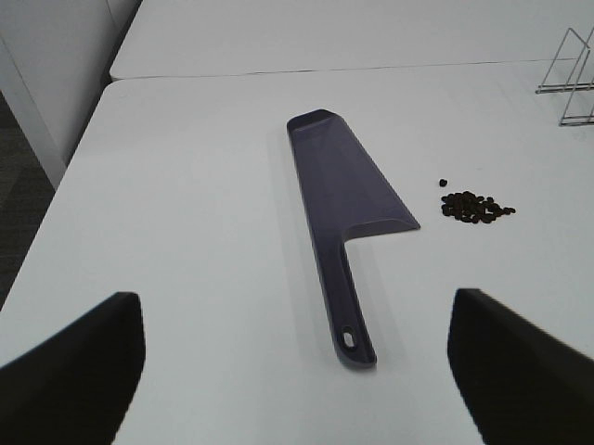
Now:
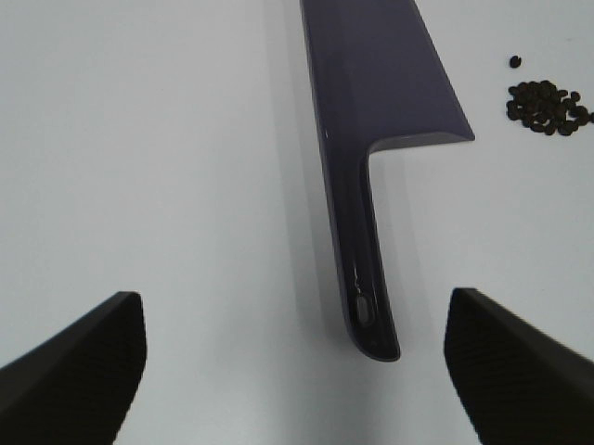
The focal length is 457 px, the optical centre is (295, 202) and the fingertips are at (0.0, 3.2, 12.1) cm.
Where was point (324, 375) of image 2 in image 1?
[320, 389]
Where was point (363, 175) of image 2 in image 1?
[342, 251]
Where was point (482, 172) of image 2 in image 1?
[430, 248]
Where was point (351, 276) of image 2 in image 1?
[337, 315]
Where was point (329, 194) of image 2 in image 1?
[318, 265]
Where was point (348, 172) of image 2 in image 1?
[331, 250]
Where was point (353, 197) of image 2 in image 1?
[335, 265]
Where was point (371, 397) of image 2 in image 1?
[359, 403]
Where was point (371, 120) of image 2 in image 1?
[345, 219]
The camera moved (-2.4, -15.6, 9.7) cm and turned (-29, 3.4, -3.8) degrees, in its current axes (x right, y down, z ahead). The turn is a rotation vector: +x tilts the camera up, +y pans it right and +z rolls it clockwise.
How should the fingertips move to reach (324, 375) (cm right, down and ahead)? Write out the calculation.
In image 1: (320, 389)
Lens distortion: small
Corrected for the turn = (320, 389) rotated by (29, -3.4, 3.8) degrees = (287, 148)
Disparity in y = 148 − 375 = -227 px
Pixels from centre = 148 − 202 = -54 px
Depth = (focal length × move down − pixels from centre × move ahead) ÷ disparity = (457 × (-15.6) − (-54) × 9.7) ÷ (-227) = (-7129.2 − (-523.8)) ÷ (-227) = -6605.4 ÷ (-227) = 29.1 cm
Right of the camera = (x − centre x) × depth ÷ focal length = (324 − 295) × 29.1 ÷ 457 = 1.8 cm
Down from the camera = (y − centre y) × depth ÷ focal length = (375 − 202) × 29.1 ÷ 457 = 11.0 cm
Offset = (right, down, depth) − fingertips = (1.8, 11.0, 29.1) − (0.0, 3.2, 12.1) = (1.8, 7.8, 17.0) cm
Is that point where the fingertips would close? no
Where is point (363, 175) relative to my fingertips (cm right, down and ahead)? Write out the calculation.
In image 1: (342, 251)
Lens distortion: small
Corrected for the turn = (342, 251) rotated by (29, -3.4, 3.8) degrees = (321, 12)
Disparity in y = 12 − 175 = -163 px
Pixels from centre = 12 − 202 = -190 px
Depth = (focal length × move down − pixels from centre × move ahead) ÷ disparity = (457 × (-15.6) − (-190) × 9.7) ÷ (-163) = (-7129.2 − (-1843)) ÷ (-163) = -5286.2 ÷ (-163) = 32.4 cm
Right of the camera = (x − centre x) × depth ÷ focal length = (363 − 295) × 32.4 ÷ 457 = 4.8 cm
Down from the camera = (y − centre y) × depth ÷ focal length = (175 − 202) × 32.4 ÷ 457 = -1.9 cm
Offset = (right, down, depth) − fingertips = (4.8, -1.9, 32.4) − (0.0, 3.2, 12.1) = (4.8, -5.1, 20.3) cm
Is that point where the fingertips would close? no
